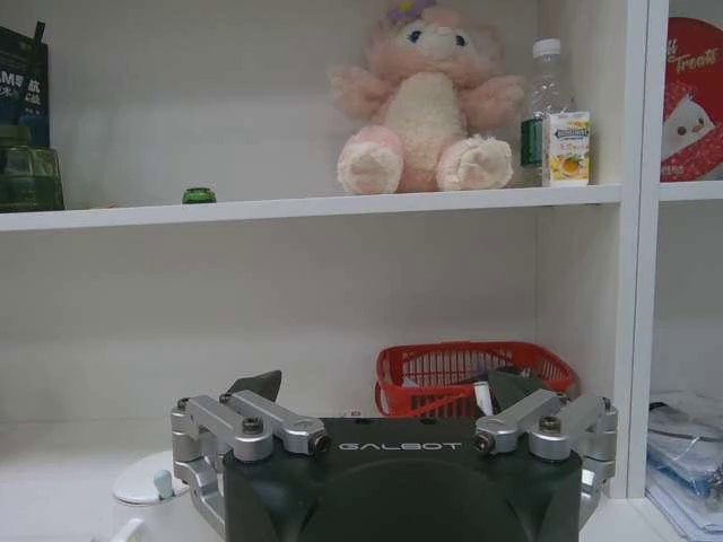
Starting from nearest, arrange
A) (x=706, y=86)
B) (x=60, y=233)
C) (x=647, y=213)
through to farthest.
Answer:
1. (x=647, y=213)
2. (x=706, y=86)
3. (x=60, y=233)

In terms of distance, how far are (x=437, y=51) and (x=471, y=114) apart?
0.287 ft

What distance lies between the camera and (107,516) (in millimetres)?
506

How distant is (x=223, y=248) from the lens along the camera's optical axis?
70.8 cm

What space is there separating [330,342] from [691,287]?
579 mm

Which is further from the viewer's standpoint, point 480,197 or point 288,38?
point 288,38

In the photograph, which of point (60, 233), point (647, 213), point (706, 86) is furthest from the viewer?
point (60, 233)

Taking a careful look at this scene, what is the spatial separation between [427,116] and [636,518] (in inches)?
19.64

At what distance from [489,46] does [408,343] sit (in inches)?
17.55

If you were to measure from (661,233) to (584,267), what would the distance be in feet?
0.82

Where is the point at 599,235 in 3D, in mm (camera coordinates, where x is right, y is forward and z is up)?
(264, 495, 47)

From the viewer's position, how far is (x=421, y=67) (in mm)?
557

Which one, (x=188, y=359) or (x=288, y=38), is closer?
(x=288, y=38)

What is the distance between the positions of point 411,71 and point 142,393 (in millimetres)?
658

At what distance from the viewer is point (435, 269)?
0.70m

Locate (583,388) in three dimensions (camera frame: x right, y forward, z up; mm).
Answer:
(275, 554, -140)

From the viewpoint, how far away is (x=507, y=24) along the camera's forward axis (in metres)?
0.65

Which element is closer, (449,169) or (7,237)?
(449,169)

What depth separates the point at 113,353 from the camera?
0.74 m

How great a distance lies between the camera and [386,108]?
0.56 meters

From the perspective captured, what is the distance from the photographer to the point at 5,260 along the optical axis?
72.3 cm

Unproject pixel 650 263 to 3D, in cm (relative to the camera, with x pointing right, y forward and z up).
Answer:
(29.6, 45.6, 1.4)

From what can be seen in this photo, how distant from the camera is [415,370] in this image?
0.71 meters
